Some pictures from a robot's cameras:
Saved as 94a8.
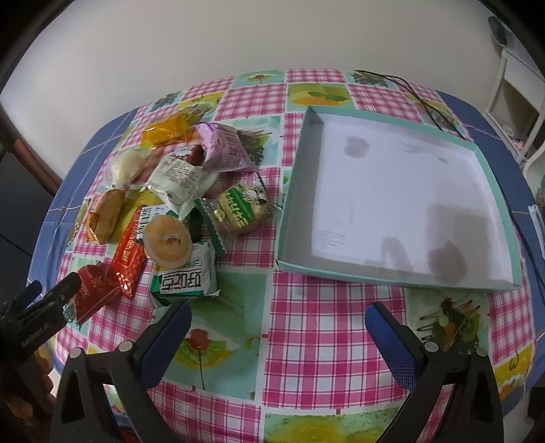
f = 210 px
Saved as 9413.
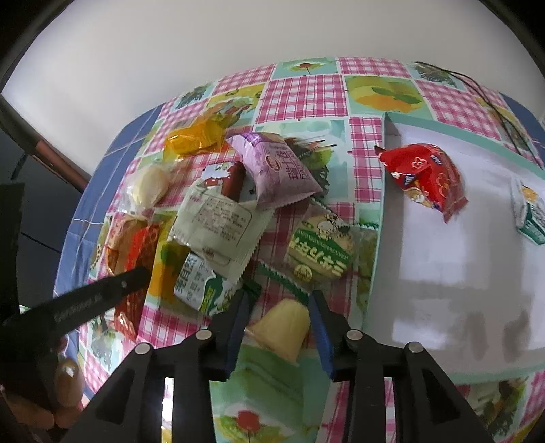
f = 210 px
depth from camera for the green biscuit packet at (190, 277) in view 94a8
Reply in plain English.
0.167 meters, roughly.
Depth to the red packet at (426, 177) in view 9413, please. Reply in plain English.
Close to 0.118 meters.
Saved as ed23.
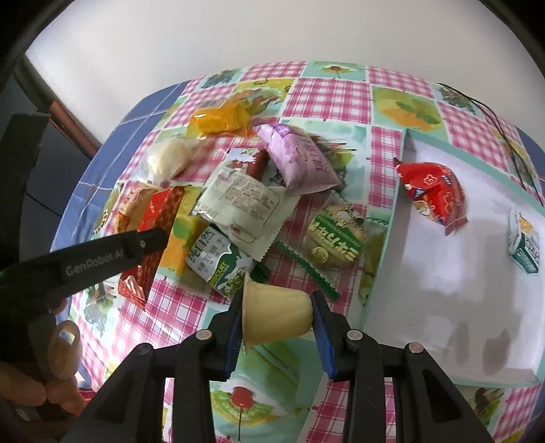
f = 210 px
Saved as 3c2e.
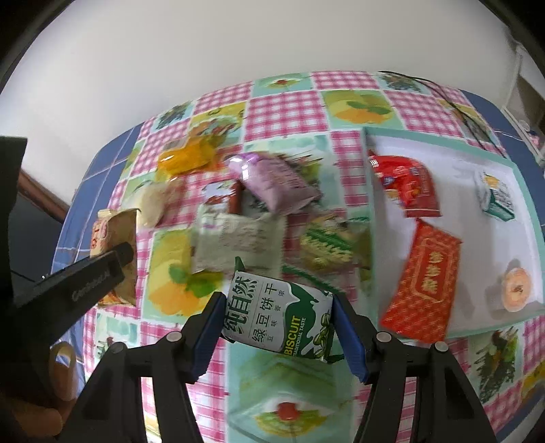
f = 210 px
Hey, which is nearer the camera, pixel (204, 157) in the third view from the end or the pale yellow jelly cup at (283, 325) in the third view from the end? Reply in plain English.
The closer one is the pale yellow jelly cup at (283, 325) in the third view from the end.
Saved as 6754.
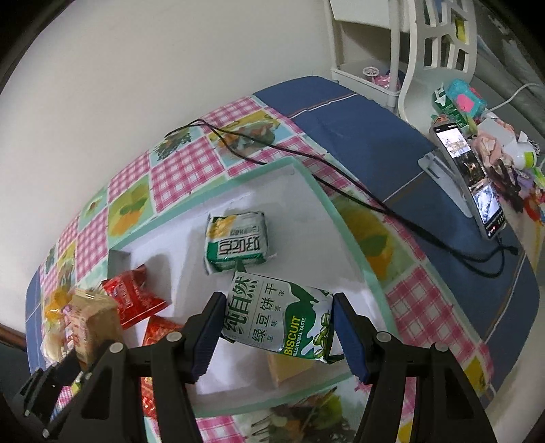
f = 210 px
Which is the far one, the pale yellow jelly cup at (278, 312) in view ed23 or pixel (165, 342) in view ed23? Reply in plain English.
Pixel (165, 342) in view ed23 is further.
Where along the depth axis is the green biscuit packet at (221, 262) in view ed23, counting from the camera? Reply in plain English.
Roughly 0.165 meters.
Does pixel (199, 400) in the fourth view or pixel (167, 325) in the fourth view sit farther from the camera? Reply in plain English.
The farther one is pixel (167, 325) in the fourth view.
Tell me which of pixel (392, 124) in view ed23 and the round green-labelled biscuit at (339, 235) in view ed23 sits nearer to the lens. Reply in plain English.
The closer one is the round green-labelled biscuit at (339, 235) in view ed23.
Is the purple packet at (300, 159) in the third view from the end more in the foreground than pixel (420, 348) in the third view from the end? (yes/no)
no
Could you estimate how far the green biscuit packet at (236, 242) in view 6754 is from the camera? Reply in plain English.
That's 0.198 meters.
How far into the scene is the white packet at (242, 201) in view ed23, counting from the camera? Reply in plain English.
It's roughly 0.164 meters from the lens.
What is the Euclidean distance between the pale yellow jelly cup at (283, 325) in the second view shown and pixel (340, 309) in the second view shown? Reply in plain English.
Just about 0.050 meters.
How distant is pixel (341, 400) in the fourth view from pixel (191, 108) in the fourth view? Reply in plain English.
Around 0.526 meters.
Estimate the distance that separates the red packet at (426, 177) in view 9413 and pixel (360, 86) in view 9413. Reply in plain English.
0.204 meters
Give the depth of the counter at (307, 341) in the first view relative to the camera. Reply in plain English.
Close to 0.155 meters.
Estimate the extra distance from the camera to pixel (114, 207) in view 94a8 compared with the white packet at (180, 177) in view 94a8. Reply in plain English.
Approximately 0.034 meters.
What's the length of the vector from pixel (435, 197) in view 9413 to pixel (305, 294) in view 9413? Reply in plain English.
It's about 0.118 meters.
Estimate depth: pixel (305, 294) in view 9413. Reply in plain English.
The depth is 0.152 meters.
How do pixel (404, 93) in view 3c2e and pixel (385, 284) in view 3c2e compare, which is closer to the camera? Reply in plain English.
That would be pixel (385, 284) in view 3c2e.
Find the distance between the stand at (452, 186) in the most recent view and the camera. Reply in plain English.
I'd estimate 0.208 meters.
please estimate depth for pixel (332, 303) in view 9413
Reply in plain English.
Estimated at 0.148 meters.
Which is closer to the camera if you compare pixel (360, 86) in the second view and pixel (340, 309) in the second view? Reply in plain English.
Pixel (340, 309) in the second view is nearer the lens.
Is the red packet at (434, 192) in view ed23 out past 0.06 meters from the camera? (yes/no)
yes
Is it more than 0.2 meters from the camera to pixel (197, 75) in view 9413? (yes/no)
yes
